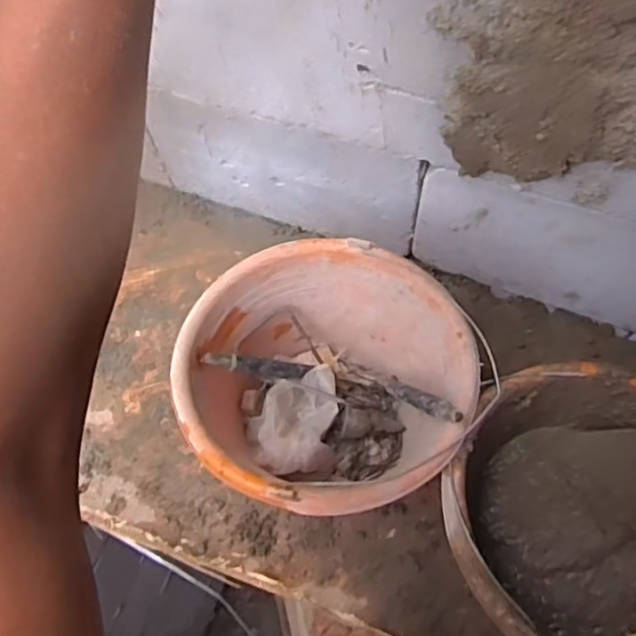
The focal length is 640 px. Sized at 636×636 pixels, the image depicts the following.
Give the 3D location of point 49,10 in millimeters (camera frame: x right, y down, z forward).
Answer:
(-82, -94, 195)

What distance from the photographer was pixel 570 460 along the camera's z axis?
2.027 ft

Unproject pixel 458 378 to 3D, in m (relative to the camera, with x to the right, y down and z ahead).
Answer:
(0.124, 0.053, 0.567)

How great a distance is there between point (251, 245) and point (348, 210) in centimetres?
14.1

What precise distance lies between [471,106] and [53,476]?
43.5cm

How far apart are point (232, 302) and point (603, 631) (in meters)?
0.42

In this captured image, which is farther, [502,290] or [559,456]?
[502,290]

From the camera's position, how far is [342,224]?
77.8 centimetres

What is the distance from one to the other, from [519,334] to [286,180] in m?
0.33

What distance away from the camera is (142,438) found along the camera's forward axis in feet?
2.30

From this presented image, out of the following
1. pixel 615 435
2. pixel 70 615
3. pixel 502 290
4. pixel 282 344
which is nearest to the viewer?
pixel 70 615

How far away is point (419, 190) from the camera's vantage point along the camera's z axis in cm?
66.0

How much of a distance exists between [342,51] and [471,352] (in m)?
0.28

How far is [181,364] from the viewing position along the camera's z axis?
562 mm

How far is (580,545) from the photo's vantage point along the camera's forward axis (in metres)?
0.57

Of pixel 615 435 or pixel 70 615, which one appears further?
pixel 615 435

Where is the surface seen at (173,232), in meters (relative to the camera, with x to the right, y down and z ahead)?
(-0.185, -0.111, 0.830)

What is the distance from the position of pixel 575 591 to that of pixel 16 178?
548 millimetres

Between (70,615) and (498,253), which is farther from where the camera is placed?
(498,253)

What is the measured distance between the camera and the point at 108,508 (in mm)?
673

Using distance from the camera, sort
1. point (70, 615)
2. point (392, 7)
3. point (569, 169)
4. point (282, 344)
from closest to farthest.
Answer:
point (70, 615) < point (392, 7) < point (569, 169) < point (282, 344)

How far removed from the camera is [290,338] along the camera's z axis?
0.69 meters

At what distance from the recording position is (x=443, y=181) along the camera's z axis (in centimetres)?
63.5
